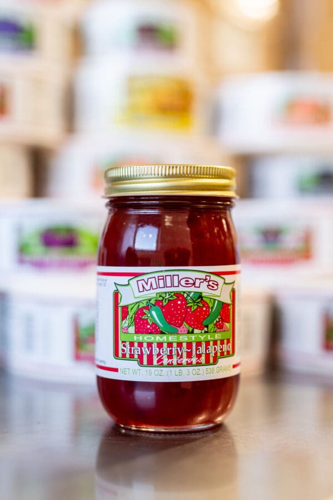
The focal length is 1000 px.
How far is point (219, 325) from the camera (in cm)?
55.3
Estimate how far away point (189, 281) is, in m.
0.540
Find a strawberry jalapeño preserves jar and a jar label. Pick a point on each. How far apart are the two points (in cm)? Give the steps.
Strawberry jalapeño preserves jar: pixel (169, 297), depth ≈ 53.7 cm
Jar label: pixel (167, 322), depth ≈ 53.8 cm
Difference across the image ≈ 1.4 cm
Depth difference = 53.8 - 53.7 = 0.1 cm
Total distance = sqrt(difference across the image^2 + depth difference^2) = sqrt(1.4^2 + 0.1^2) = 1.4 cm
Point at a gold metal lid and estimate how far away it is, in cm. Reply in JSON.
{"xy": [170, 180], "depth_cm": 54.0}
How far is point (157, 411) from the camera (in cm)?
54.3
